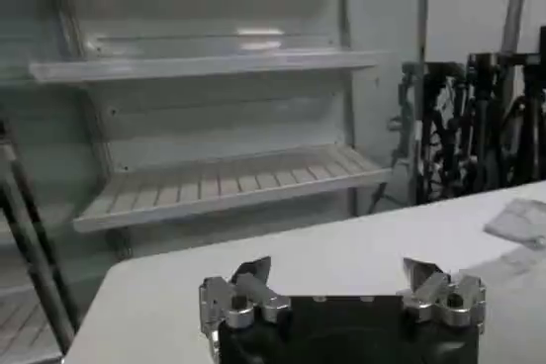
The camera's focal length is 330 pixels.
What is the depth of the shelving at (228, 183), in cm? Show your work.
True size ≈ 87.8 cm
Edge pixels: (90, 205), (372, 162)
Size in the image = sqrt((372 - 90)^2 + (205 - 162)^2) = 285 px
Distance = focal length * true size / size in the image = 330 * 87.8 / 285 = 101.7 cm
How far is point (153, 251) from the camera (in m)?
1.22
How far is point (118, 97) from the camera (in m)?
1.08
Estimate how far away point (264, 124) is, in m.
1.26
